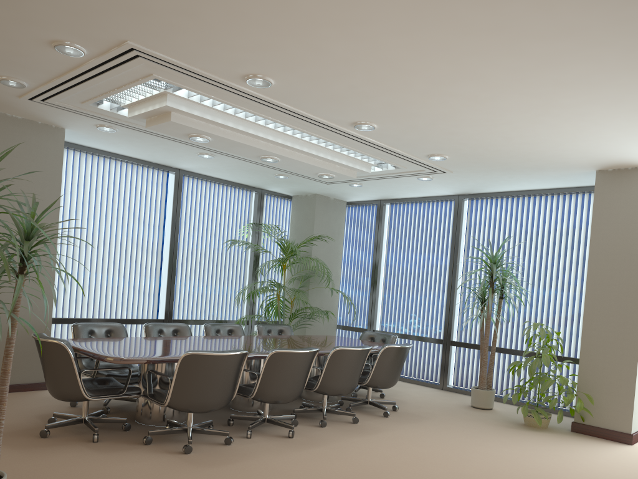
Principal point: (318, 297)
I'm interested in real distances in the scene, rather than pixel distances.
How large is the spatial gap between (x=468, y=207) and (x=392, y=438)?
14.7 ft

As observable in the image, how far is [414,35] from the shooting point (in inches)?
134

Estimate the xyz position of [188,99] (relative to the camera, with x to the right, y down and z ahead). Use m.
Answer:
(-1.18, -1.79, 4.97)

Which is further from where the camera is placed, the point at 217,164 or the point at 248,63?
the point at 217,164

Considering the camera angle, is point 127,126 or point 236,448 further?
point 127,126

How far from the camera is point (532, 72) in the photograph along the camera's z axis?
3795 millimetres

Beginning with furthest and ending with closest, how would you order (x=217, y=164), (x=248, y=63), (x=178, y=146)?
(x=217, y=164) > (x=178, y=146) > (x=248, y=63)

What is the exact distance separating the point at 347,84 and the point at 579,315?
192 inches

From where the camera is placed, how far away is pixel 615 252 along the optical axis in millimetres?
6173

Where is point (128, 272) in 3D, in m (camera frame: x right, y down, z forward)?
(-2.73, -0.37, 7.87)

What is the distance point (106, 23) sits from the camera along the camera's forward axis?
357cm

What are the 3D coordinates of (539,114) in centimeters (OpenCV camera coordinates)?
(186, -155, 463)

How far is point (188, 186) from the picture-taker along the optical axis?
28.0ft

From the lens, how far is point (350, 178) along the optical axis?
698cm

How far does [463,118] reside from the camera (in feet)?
16.1

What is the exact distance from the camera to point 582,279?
736 centimetres

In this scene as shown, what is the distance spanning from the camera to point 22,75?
4675 mm

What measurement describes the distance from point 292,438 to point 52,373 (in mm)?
2181

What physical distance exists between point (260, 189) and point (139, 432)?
17.7 feet

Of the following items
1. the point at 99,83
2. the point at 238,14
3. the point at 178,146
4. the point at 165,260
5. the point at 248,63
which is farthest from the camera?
the point at 165,260

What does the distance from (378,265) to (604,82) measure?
5.82m

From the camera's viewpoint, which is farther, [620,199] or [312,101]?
[620,199]

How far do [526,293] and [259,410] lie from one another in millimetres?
4357
